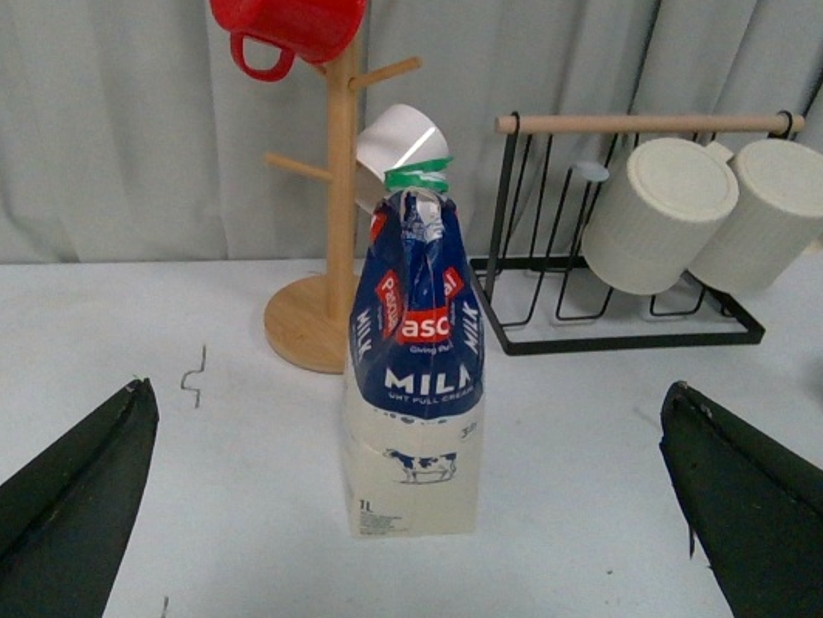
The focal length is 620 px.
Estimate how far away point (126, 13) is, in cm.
46.4
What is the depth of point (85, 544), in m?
0.078
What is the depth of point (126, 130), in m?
0.515
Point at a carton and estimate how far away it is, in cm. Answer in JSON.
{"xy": [416, 386], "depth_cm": 27.7}
